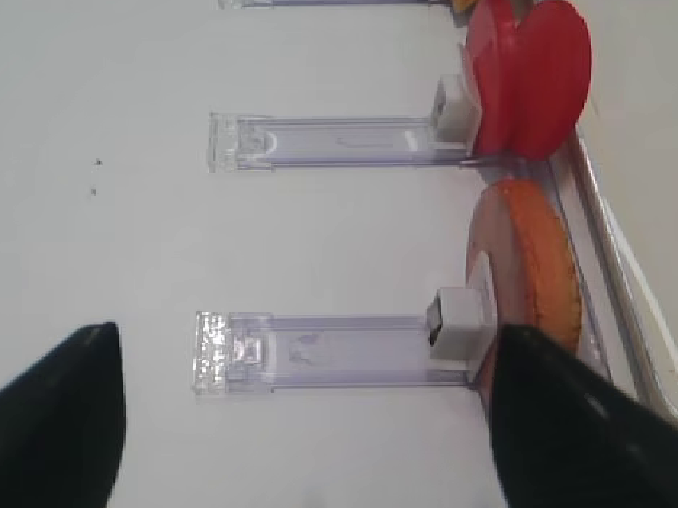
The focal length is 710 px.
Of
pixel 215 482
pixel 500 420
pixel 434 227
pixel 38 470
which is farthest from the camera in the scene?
pixel 434 227

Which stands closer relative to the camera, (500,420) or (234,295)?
(500,420)

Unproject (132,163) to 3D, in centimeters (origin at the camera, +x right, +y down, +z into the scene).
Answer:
(-11.7, -5.1, 39.4)

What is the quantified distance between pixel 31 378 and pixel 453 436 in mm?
251

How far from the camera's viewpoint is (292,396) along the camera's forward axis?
328 mm

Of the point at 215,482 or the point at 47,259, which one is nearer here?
the point at 215,482

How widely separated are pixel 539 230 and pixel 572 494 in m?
0.177

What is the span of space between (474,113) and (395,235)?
77 millimetres

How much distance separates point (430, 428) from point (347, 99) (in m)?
0.198

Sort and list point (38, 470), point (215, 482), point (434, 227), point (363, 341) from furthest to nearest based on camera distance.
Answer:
point (434, 227) > point (363, 341) > point (215, 482) > point (38, 470)

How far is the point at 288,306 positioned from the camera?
0.351m

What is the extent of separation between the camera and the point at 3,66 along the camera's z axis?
0.431 m

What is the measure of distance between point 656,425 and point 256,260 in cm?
28.6

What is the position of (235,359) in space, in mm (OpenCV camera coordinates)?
(-48, 49, 337)

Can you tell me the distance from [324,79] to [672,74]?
0.213 metres

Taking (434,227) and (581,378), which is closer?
(581,378)

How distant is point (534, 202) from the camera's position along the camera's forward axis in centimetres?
27.1

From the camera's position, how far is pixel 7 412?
8.7cm

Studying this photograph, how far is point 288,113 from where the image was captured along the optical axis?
416mm

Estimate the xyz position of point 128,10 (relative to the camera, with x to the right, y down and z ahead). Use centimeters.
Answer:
(-14.1, -16.3, 46.0)

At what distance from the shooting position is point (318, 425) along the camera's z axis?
32.2cm

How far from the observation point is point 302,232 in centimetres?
37.3

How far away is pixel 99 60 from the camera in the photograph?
436mm
